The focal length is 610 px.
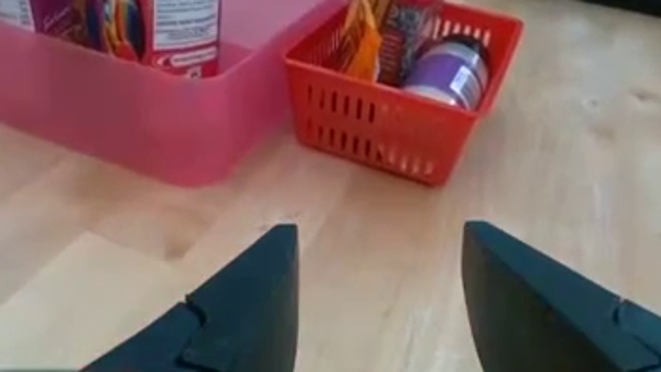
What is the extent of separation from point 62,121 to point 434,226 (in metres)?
0.20

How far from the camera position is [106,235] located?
0.28 m

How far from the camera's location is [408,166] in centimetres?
33.2

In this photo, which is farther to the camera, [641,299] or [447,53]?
[447,53]

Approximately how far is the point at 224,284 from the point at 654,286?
0.28 metres

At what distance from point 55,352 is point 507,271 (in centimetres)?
19.9

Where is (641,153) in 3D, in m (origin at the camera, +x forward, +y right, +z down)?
(0.403, 0.205, -0.022)

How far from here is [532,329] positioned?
8.0 cm

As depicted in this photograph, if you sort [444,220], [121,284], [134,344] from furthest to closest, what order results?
1. [444,220]
2. [121,284]
3. [134,344]

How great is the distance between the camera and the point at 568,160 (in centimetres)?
38.3

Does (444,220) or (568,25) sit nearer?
(444,220)

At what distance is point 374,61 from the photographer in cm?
30.6

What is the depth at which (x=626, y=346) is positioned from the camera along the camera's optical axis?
65 mm

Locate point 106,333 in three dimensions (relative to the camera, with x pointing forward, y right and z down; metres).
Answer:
(0.240, -0.088, 0.057)

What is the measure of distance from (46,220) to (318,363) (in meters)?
0.15

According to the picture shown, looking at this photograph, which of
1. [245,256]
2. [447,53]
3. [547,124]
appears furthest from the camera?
[547,124]

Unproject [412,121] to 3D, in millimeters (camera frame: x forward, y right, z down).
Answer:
(310, 41, -33)

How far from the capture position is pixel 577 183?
0.36 m

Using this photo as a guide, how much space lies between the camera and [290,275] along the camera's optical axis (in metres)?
0.09

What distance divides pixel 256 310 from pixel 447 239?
0.25m

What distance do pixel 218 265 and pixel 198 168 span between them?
57mm

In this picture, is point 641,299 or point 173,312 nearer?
point 173,312

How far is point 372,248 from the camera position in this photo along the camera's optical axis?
0.977 feet
